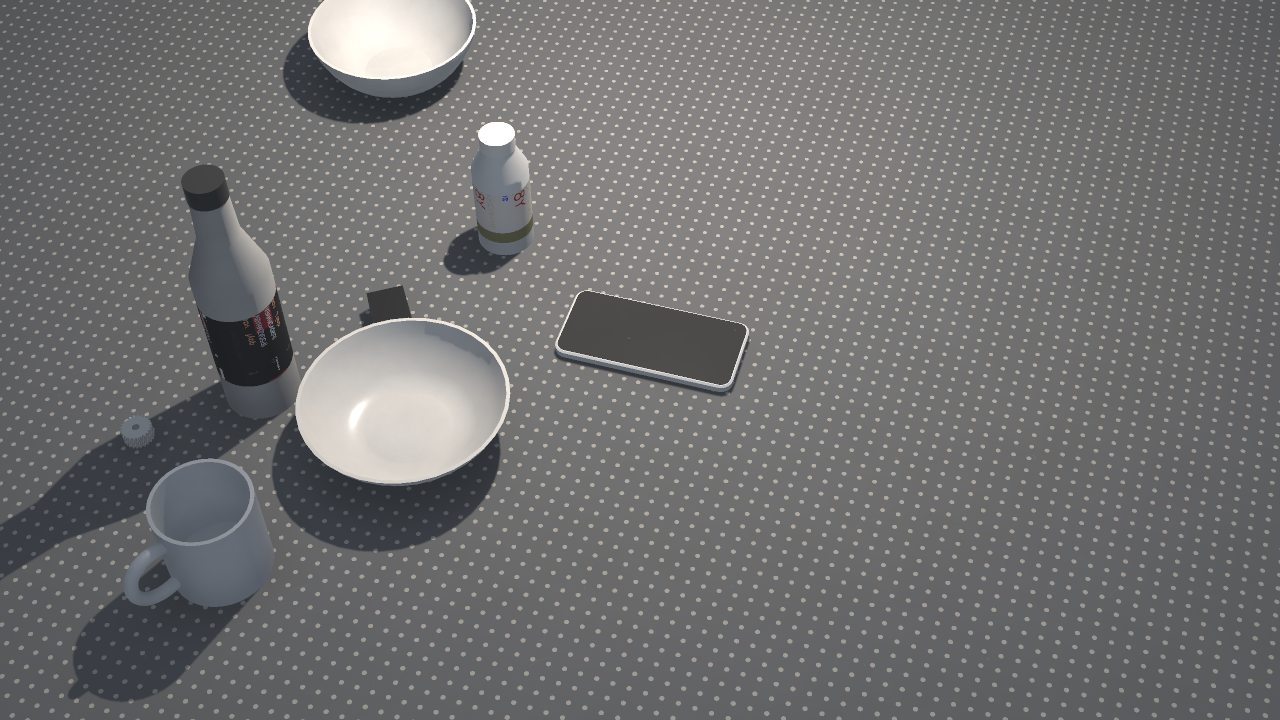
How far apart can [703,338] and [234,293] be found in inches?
14.91

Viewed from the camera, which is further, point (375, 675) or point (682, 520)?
point (682, 520)

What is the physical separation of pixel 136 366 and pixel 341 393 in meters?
0.18

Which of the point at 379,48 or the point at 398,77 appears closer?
the point at 398,77

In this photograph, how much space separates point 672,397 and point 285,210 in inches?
15.93

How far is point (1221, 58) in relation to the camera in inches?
61.54

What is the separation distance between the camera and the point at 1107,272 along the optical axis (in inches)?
54.27

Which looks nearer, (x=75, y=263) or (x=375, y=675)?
(x=375, y=675)

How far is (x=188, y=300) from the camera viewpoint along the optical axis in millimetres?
1364

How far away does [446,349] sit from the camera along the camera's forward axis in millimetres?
1294

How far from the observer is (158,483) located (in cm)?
114.3

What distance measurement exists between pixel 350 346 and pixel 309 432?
0.09 metres

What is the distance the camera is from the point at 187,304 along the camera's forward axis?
4.467 ft

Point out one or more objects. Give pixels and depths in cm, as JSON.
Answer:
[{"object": "phone", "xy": [653, 340], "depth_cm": 132.1}, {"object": "mug", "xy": [200, 516], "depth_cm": 119.7}]

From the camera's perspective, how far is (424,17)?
1.58 metres

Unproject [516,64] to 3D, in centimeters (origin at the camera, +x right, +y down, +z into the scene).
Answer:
(-12.0, -28.7, 156.5)

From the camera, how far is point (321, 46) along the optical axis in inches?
60.08

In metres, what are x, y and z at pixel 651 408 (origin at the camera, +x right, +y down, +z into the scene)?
(0.009, 0.039, 1.285)
